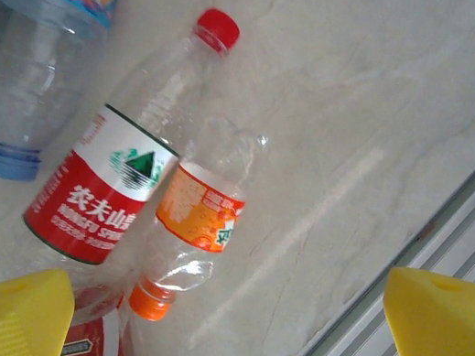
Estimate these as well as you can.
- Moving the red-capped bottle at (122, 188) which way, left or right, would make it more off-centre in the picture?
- left
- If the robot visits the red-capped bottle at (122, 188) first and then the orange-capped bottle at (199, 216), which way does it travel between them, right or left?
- right
